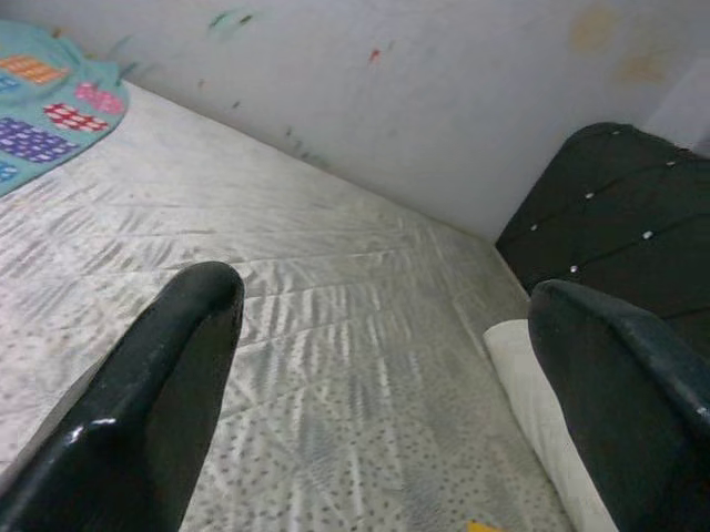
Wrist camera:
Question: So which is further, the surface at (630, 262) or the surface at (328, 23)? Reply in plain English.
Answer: The surface at (328, 23) is farther.

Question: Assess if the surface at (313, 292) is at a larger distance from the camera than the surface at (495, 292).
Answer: no

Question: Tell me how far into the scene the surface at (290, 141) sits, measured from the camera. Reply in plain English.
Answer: That's 4.7 feet.

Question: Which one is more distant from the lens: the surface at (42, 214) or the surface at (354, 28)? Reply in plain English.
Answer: That would be the surface at (354, 28).

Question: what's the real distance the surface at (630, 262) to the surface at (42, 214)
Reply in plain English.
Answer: Approximately 3.9 feet.

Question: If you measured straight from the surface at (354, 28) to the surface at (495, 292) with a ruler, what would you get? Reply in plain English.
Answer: Around 2.8 feet.

